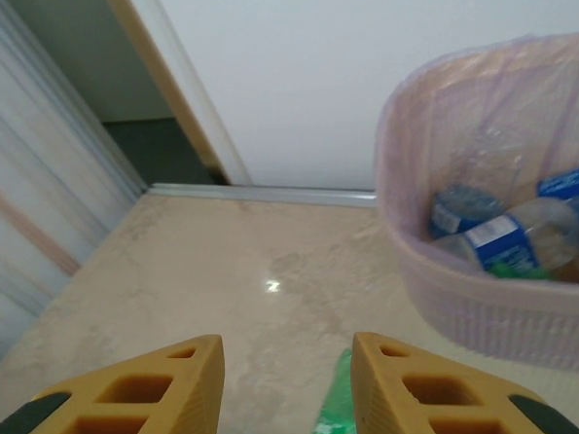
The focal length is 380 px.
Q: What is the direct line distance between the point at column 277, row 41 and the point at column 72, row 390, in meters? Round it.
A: My estimate is 0.64 m.
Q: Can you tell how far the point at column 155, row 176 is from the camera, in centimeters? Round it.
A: Approximately 265 cm.
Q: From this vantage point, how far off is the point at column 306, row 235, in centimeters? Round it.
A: Close to 68 cm.
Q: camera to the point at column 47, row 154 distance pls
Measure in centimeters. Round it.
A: Estimated at 81 cm.
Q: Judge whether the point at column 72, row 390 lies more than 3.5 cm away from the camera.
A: yes
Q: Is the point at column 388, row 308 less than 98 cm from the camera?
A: yes
